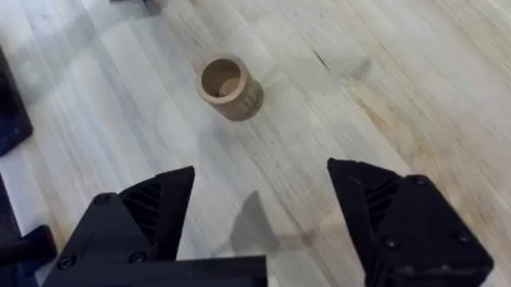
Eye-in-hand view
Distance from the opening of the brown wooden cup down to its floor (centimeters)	4.7
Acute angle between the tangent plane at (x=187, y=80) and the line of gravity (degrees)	90
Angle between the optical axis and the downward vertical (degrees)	17
